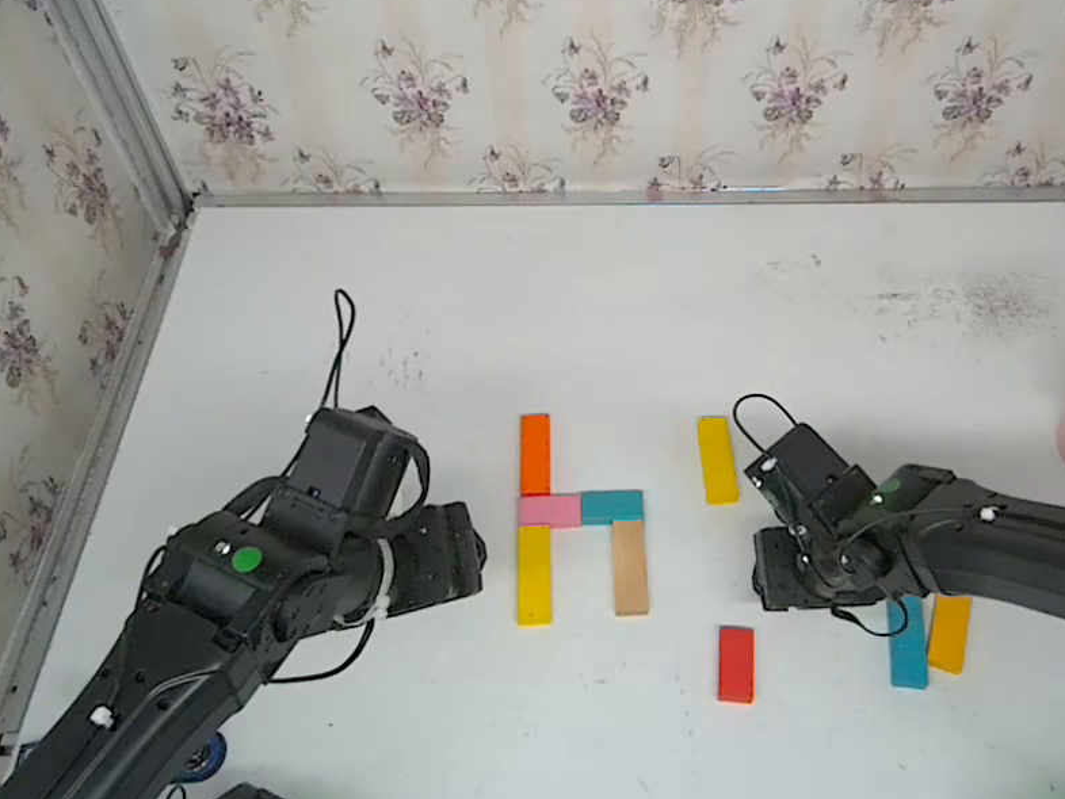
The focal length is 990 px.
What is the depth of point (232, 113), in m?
1.165
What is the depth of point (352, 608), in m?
0.623
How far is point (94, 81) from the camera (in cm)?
108.5
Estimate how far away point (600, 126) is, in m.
1.199
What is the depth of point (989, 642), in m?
0.871
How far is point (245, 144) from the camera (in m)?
1.205
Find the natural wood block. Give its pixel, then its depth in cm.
(632, 550), 92.5 cm
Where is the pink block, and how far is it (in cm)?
(533, 507), 96.8 cm
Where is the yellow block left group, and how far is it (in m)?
(535, 545), 0.933 m
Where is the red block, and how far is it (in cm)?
(735, 645), 86.9 cm
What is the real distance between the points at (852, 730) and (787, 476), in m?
0.259
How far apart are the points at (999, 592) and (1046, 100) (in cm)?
77.0
